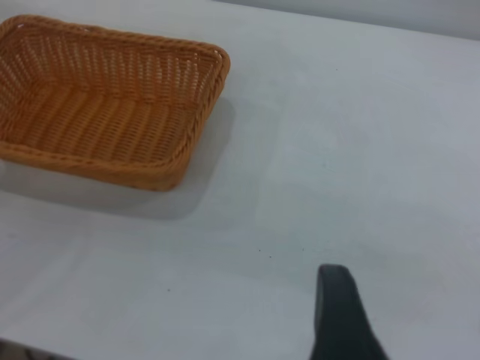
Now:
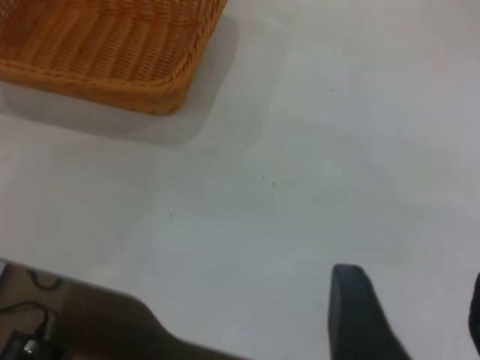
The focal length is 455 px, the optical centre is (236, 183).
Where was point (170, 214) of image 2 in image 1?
[169, 290]
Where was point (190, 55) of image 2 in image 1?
[189, 138]
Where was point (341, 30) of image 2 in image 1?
[330, 108]
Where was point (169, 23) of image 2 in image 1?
[169, 105]
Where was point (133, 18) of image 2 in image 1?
[136, 101]
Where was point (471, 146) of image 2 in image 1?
[461, 217]
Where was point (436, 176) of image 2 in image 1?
[430, 248]
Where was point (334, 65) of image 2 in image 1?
[325, 141]
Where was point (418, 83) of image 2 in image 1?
[406, 157]
